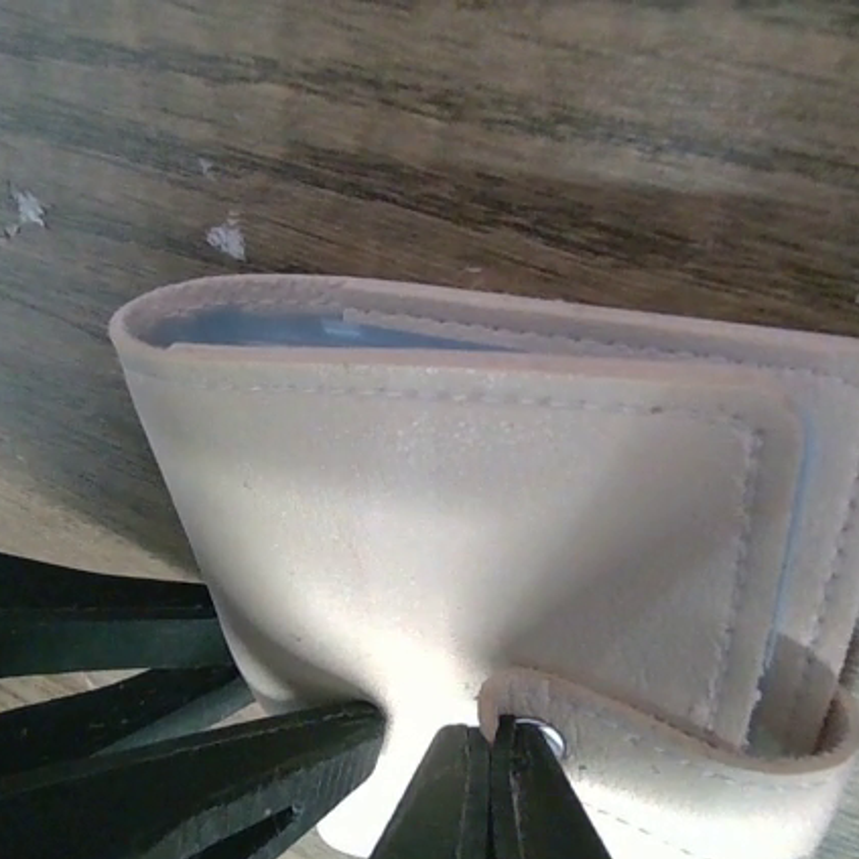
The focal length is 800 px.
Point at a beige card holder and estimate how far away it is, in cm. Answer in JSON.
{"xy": [466, 506], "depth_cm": 8.1}
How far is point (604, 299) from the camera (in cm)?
7.4
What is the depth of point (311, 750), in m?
0.103
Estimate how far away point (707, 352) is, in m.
0.070
